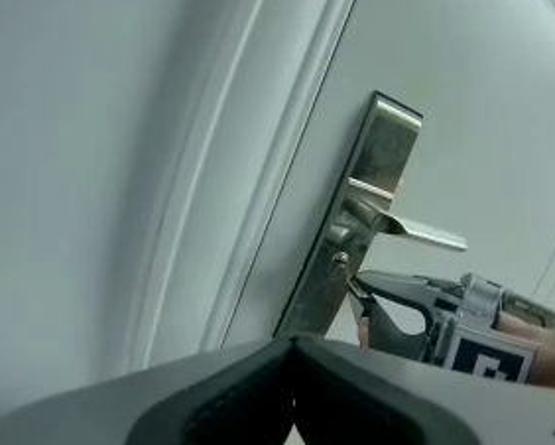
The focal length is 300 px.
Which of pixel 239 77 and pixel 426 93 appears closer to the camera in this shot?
pixel 239 77

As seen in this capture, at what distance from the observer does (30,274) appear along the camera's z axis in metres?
0.291

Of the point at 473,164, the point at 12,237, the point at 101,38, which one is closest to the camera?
the point at 101,38

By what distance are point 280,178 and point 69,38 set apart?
0.840 ft

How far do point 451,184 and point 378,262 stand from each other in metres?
0.144

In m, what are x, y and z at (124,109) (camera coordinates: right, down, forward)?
(-0.146, -0.106, 0.253)

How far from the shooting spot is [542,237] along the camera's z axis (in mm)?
441

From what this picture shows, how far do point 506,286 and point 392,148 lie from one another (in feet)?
1.251

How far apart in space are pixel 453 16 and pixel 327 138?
0.227 m

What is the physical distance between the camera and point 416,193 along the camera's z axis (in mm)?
352

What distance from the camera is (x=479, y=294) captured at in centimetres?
21.0

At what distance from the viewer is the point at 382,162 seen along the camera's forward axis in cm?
31.8

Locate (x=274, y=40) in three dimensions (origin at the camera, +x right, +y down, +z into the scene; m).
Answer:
(-0.003, -0.170, 0.247)

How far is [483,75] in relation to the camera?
0.312 metres

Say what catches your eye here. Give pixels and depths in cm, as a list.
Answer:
- lock plate [382,152]: 31.5 cm

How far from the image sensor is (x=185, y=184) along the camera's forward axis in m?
0.270

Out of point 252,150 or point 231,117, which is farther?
point 252,150

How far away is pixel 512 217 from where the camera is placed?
0.405 m
